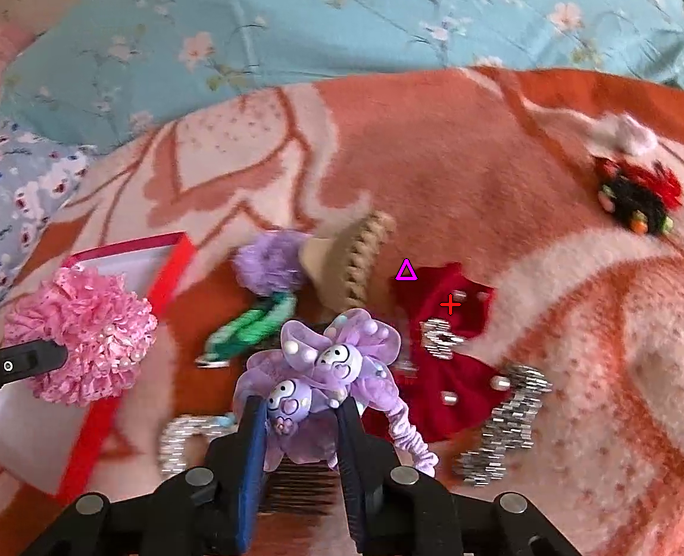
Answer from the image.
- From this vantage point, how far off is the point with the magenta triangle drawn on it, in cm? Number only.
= 28.2
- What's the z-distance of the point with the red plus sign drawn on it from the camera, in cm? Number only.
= 22.5
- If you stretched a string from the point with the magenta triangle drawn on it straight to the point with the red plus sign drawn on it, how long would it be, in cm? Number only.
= 6.4
